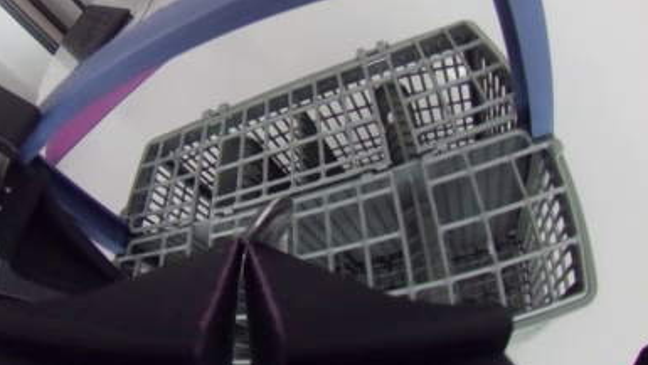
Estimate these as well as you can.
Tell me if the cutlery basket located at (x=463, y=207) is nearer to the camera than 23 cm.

yes

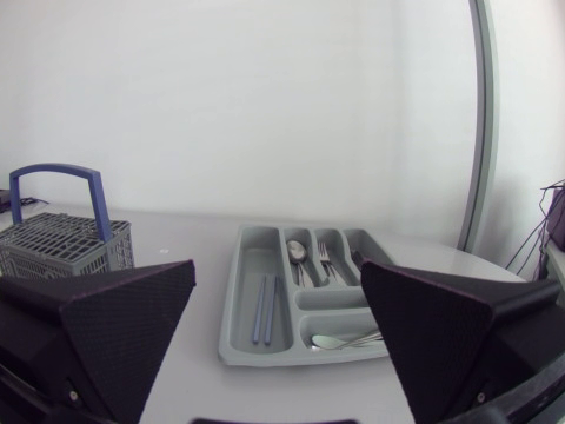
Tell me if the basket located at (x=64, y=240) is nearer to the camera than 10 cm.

no

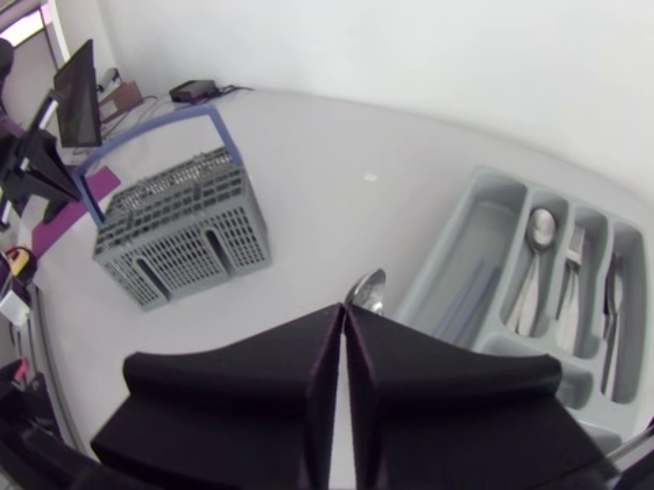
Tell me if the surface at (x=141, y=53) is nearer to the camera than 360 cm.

yes

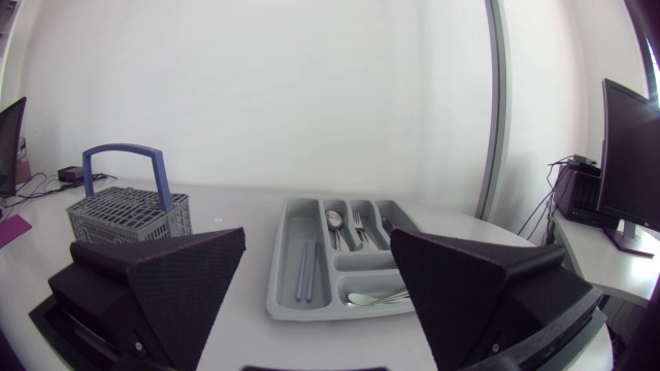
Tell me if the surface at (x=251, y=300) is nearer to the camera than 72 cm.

yes

